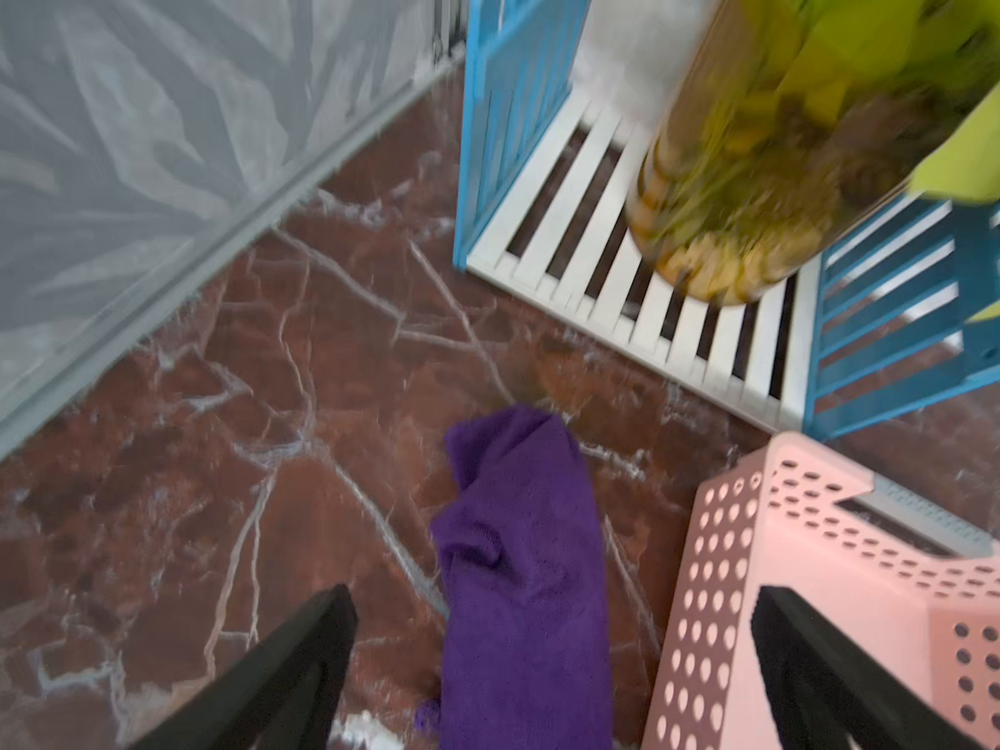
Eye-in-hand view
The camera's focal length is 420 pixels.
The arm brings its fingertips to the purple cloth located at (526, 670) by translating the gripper 0.5 inches left, 4.8 inches down and 2.3 inches forward.
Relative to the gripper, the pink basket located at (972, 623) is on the right.
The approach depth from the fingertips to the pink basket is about 4.3 inches.
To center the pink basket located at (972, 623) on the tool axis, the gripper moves 10.6 inches right and 6.6 inches down.
